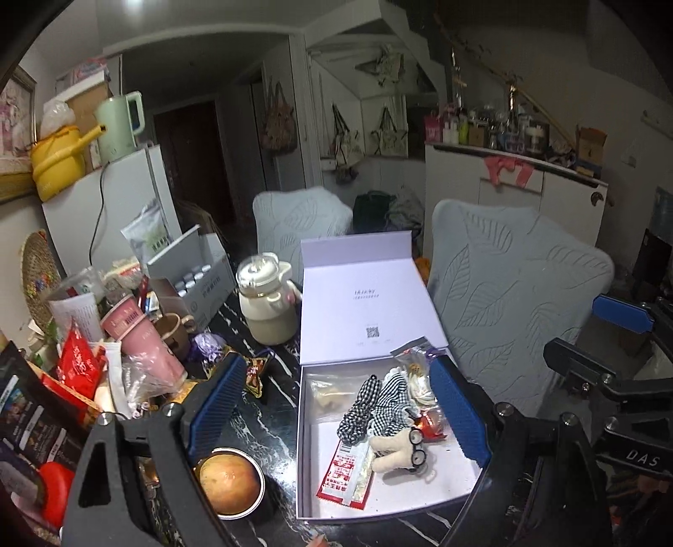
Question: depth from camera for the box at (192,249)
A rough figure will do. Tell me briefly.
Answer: The box at (192,249) sits 58 cm from the camera.

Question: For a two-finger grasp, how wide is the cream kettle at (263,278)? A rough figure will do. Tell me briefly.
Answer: A gripper closing on the cream kettle at (263,278) needs an opening of about 10 cm.

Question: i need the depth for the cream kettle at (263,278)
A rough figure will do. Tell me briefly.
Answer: The range from the camera to the cream kettle at (263,278) is 41 cm.

